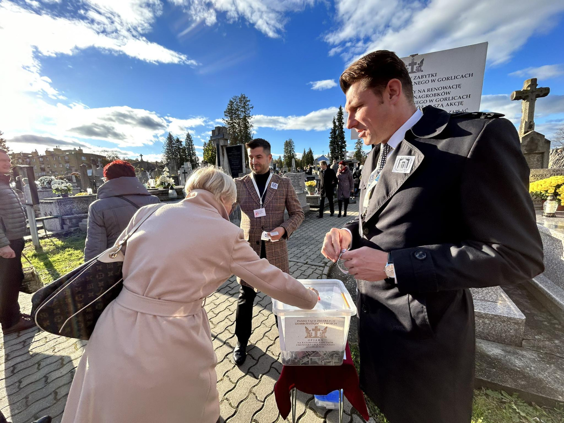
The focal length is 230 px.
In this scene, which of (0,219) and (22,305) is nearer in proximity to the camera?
(0,219)

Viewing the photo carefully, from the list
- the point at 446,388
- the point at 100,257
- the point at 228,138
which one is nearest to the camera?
the point at 446,388

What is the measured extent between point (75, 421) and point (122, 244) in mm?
899

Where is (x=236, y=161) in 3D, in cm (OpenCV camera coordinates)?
(-197, -214, 972)

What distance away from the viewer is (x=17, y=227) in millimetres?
3125

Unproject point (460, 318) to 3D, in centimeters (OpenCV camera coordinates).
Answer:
(87, 52, 110)

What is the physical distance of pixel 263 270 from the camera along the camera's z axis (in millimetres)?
1385

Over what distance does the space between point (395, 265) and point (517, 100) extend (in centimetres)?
1290

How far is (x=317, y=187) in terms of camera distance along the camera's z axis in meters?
14.1

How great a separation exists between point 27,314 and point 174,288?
4425 millimetres

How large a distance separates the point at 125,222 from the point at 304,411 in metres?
2.71

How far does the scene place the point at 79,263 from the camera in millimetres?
5574

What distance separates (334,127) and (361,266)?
56.5 m

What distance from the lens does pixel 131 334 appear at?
1221 millimetres

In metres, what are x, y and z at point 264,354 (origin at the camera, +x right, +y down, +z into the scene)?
(-0.21, 1.73, 2.73)

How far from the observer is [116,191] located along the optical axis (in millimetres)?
2656

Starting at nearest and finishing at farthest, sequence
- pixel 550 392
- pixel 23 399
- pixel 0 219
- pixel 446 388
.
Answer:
1. pixel 446 388
2. pixel 550 392
3. pixel 23 399
4. pixel 0 219

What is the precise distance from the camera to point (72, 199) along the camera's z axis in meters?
8.92

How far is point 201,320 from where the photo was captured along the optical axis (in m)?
1.43

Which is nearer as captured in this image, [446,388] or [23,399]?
[446,388]

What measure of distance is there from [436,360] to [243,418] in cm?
185

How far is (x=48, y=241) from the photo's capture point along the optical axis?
7645 millimetres

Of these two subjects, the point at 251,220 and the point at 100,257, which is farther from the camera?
the point at 251,220
